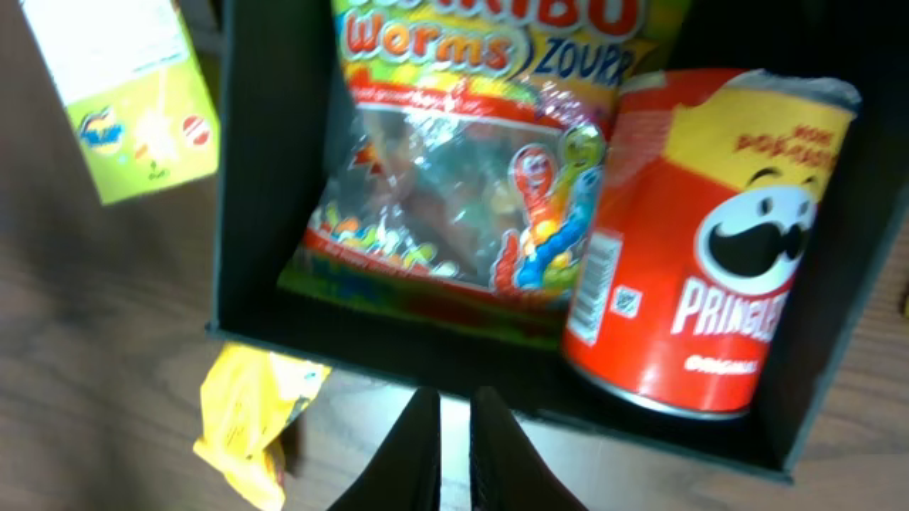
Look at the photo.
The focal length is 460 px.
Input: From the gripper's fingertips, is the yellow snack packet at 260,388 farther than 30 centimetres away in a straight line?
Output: No
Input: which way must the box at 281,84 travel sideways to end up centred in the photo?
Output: Right
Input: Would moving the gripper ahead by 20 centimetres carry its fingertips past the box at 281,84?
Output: Yes
